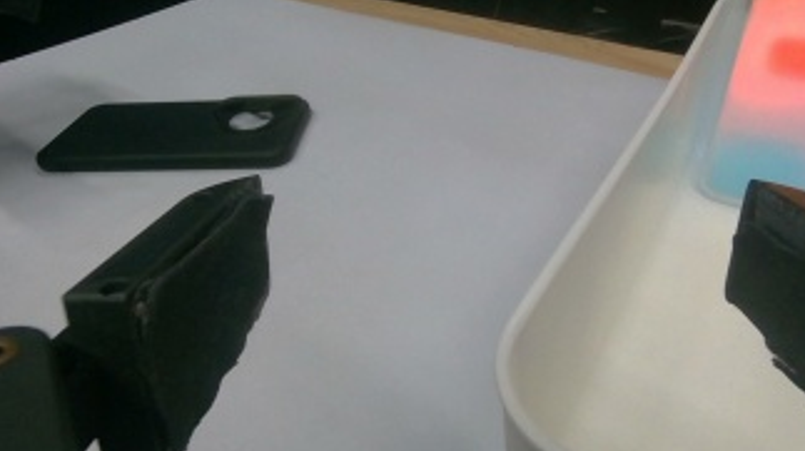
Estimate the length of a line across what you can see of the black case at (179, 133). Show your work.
Physical size ≈ 16.6 cm
Edges: (57, 136), (302, 131)
Size in pixels = √((302 - 57)² + (136 - 131)²) = 245 px
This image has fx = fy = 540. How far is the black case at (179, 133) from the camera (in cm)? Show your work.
Depth = focal length × physical size / size in pixels = 540 × 16.6 / 245 = 36.6 cm
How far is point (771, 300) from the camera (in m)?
0.08
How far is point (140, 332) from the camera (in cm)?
6.1
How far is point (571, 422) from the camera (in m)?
0.19
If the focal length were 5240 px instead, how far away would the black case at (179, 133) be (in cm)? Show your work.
Depth = focal length × physical size / size in pixels = 5240 × 16.6 / 245 = 355.0 cm
